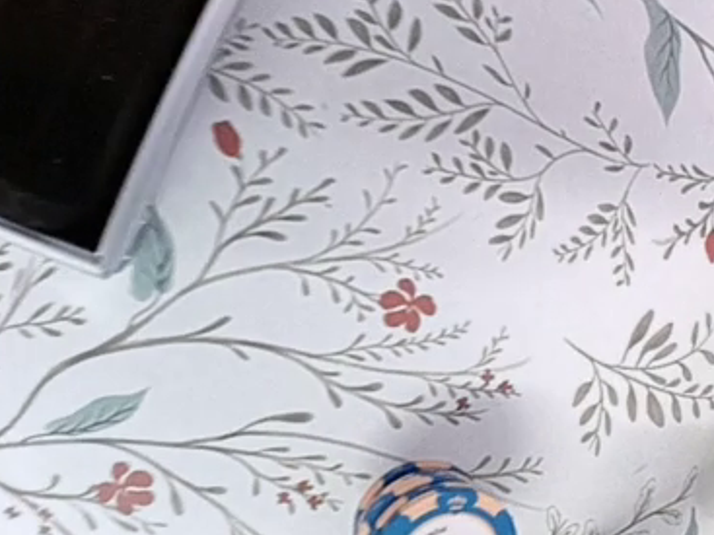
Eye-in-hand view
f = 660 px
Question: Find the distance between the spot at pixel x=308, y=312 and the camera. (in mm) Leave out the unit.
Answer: 170

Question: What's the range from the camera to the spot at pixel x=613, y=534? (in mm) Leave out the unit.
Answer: 198

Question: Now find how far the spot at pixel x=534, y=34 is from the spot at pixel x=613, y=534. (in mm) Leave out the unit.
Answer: 159

